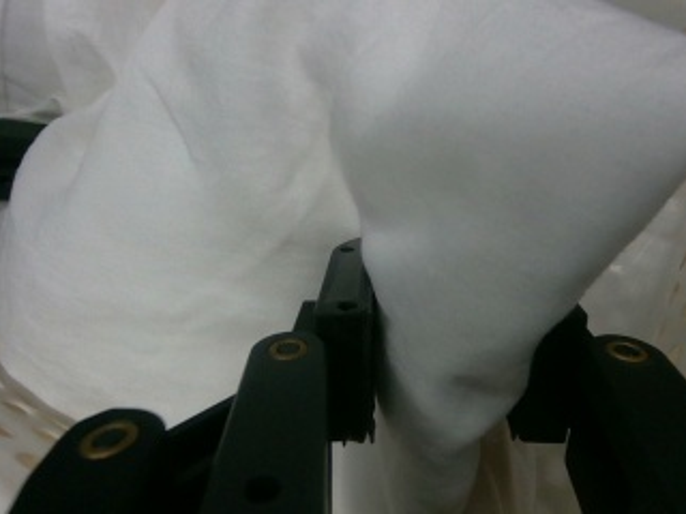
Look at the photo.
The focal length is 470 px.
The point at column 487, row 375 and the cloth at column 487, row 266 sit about 0.7 inches from each other.
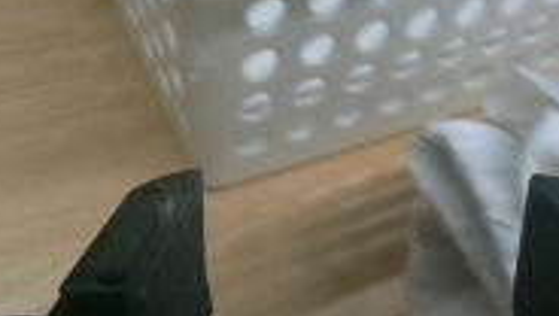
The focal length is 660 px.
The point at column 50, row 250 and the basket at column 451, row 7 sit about 4.9 inches from each other.
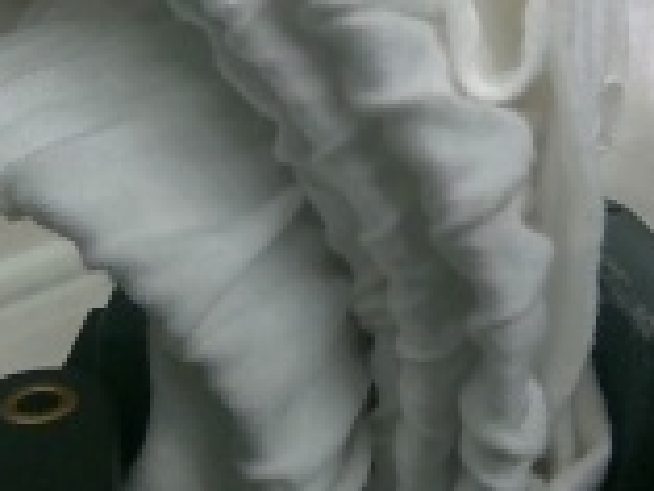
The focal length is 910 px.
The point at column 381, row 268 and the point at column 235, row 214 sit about 0.5 inches from each other.
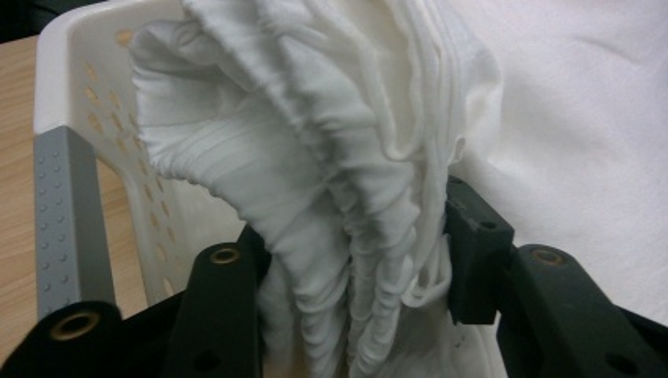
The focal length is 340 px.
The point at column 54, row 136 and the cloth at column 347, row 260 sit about 4.0 inches from each other.
